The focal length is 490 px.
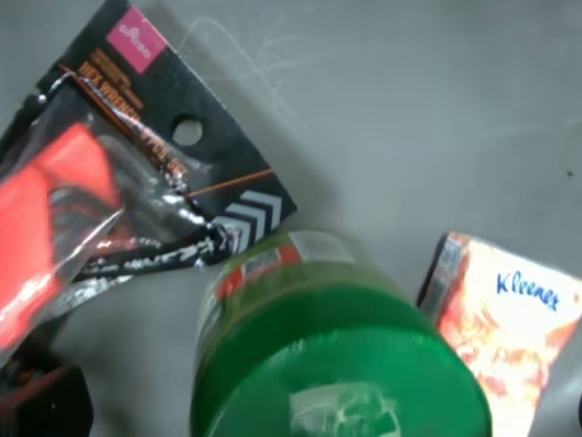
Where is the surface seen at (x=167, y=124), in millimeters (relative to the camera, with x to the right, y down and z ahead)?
(-37, -29, 154)

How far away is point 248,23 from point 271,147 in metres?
0.040

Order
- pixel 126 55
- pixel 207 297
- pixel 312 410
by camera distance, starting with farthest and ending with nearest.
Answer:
1. pixel 207 297
2. pixel 126 55
3. pixel 312 410

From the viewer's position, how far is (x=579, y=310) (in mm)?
165

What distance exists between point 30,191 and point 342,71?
102mm

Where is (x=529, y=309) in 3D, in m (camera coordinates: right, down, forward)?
(0.083, 0.032, 0.163)

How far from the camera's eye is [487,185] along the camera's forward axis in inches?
7.16

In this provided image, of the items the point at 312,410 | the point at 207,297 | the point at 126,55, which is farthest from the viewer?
the point at 207,297

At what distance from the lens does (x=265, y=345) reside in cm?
9.1

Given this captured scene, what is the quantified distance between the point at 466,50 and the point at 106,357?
0.548 ft

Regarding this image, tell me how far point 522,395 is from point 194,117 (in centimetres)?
15.0

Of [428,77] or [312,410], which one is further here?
[428,77]

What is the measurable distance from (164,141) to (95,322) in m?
0.068

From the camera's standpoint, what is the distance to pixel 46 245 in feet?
0.464

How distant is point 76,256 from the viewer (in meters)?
0.142

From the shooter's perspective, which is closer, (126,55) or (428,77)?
(126,55)

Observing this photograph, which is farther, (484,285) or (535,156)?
(535,156)

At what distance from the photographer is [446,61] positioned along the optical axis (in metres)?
0.170

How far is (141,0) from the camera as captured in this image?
0.154 m

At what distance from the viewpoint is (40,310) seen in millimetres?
140

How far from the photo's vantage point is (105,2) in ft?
0.471

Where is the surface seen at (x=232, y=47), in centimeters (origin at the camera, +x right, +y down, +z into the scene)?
(-1.9, -5.5, 16.0)

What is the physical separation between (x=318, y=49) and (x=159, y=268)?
0.292 feet
